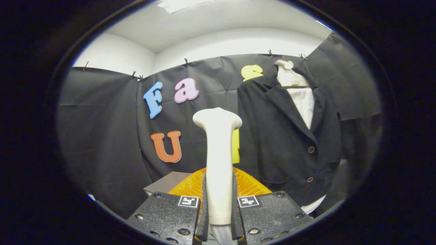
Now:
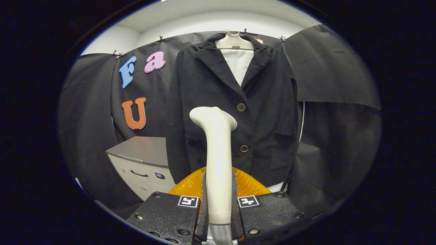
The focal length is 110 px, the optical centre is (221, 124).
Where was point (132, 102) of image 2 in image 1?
[163, 135]
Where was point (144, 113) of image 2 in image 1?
[179, 148]
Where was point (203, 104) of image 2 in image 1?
[286, 152]
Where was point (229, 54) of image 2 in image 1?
[295, 96]
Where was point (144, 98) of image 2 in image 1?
[179, 132]
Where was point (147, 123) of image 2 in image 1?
[183, 157]
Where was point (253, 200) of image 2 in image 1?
on the gripper
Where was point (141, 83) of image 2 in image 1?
[172, 115]
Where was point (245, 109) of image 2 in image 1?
[314, 151]
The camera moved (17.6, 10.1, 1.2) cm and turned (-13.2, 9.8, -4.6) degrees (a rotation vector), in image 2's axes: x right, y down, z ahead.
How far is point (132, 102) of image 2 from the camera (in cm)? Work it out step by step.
Same point in image 1: (163, 135)
Lens distortion: too large to triangulate
Depth by eye ≈ 69.9 cm
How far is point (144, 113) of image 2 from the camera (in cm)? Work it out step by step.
Same point in image 1: (179, 148)
Lens distortion: too large to triangulate
Depth by eye ≈ 73.9 cm
